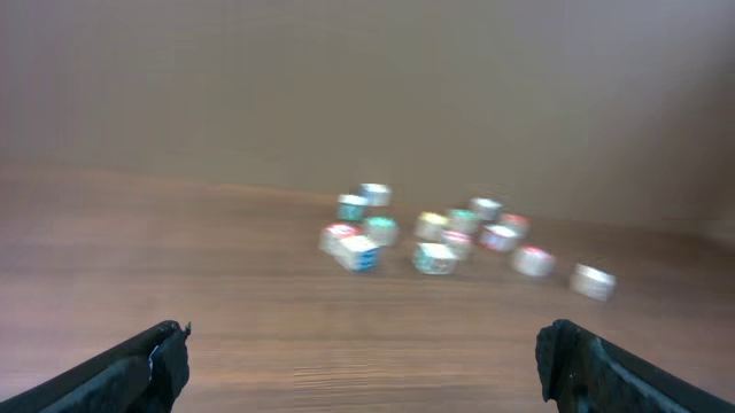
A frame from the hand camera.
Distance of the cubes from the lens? approximately 47.4cm
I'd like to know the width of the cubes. approximately 4.0cm
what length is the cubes approximately 5.7cm
